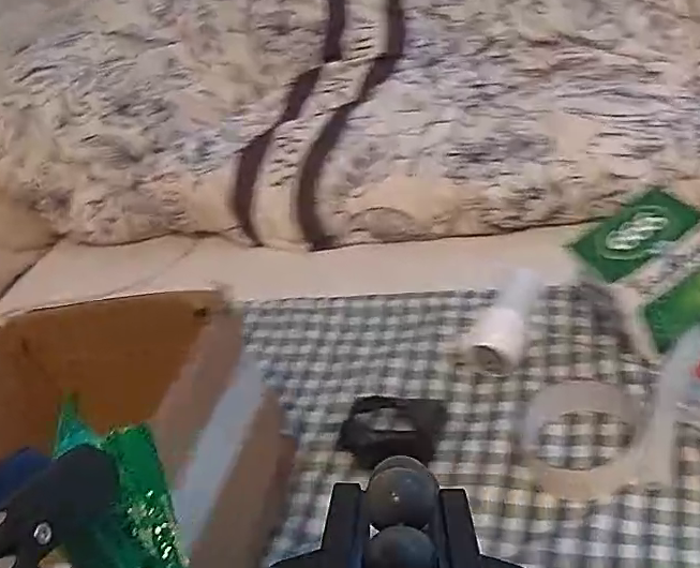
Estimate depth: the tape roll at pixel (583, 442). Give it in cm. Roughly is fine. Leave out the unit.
41
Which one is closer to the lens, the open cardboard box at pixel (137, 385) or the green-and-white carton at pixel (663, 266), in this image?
green-and-white carton
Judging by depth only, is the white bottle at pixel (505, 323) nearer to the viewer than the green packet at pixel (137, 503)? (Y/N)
N
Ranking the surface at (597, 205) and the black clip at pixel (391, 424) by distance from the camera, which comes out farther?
surface at (597, 205)
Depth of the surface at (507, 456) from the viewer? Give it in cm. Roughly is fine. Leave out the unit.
42
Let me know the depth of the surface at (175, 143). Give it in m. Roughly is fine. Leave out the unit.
0.88
